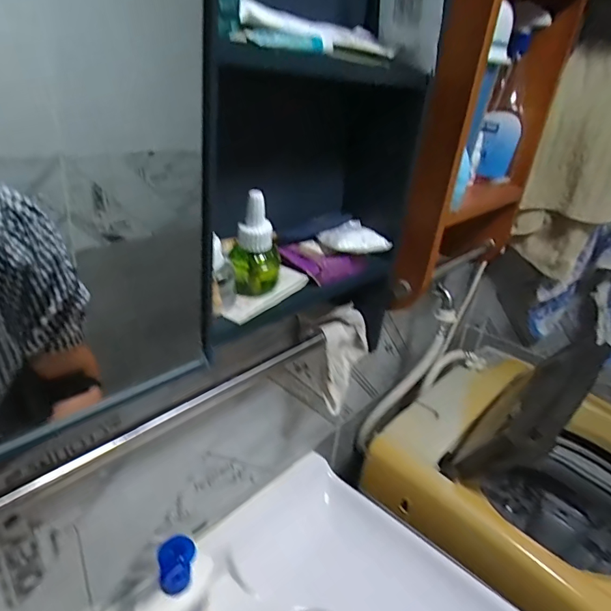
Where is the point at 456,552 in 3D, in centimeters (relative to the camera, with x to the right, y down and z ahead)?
(24.1, 39.3, 70.5)

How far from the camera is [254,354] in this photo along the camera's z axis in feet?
1.735

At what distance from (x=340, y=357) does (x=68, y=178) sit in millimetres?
1117

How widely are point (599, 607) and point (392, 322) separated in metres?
0.497

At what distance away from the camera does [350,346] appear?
22.68 inches

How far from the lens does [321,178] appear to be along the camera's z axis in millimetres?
569

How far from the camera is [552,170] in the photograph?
0.893m

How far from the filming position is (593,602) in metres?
0.583

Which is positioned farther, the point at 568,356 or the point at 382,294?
the point at 568,356

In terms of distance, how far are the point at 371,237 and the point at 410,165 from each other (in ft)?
0.312

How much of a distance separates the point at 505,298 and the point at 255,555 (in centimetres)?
83.3

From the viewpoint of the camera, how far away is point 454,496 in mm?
686

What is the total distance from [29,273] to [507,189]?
665mm

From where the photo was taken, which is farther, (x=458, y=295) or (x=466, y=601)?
(x=458, y=295)

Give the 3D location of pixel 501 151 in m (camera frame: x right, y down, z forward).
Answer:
(0.281, -0.220, 0.633)

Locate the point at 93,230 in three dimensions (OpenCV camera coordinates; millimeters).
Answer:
(-682, -240, 1427)

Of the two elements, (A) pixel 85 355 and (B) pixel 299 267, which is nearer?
(B) pixel 299 267

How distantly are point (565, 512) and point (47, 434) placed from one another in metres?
1.168

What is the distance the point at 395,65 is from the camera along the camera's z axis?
0.451 m

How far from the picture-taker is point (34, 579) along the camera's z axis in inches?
16.33

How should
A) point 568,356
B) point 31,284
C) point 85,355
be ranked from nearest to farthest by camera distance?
point 31,284 → point 85,355 → point 568,356

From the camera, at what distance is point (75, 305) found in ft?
2.062

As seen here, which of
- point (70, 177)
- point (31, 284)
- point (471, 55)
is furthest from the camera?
point (70, 177)
